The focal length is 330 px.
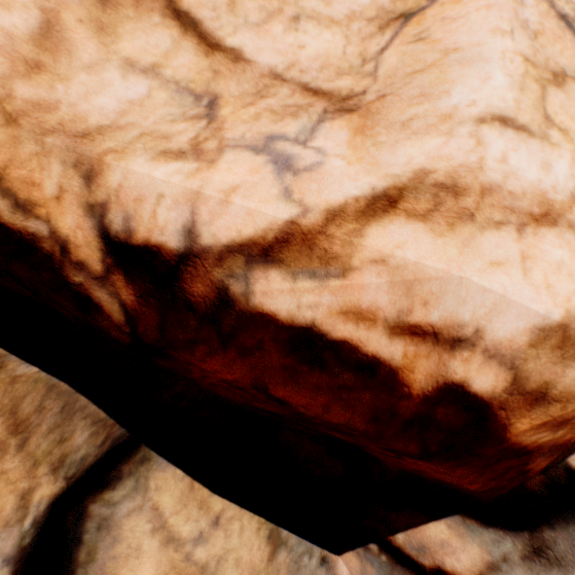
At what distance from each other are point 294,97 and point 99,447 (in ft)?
14.4

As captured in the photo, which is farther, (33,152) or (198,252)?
(33,152)

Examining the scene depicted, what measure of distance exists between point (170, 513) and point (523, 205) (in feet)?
15.7

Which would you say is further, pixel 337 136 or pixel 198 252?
pixel 337 136

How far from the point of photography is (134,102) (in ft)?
9.65

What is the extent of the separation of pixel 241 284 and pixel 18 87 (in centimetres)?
238

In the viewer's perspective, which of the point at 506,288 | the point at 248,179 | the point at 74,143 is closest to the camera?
the point at 506,288

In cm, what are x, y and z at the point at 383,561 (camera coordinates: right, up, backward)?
(112, -316, -381)

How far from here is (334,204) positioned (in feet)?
7.83

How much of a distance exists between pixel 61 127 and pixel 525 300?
3.79m

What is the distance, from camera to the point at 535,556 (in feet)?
9.72

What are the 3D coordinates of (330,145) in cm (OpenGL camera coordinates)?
(37, 121, -276)

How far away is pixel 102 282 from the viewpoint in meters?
2.81

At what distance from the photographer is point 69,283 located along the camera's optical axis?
2.90 meters

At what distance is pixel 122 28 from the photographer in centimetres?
299

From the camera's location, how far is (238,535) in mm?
4026

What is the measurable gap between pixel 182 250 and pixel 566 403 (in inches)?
122

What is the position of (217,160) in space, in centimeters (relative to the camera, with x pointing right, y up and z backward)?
(-55, 100, -262)

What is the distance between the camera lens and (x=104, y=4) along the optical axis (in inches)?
115

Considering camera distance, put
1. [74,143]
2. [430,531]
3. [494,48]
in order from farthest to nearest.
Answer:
[430,531], [494,48], [74,143]

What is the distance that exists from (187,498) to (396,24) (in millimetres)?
6117

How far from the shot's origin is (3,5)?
8.66 feet
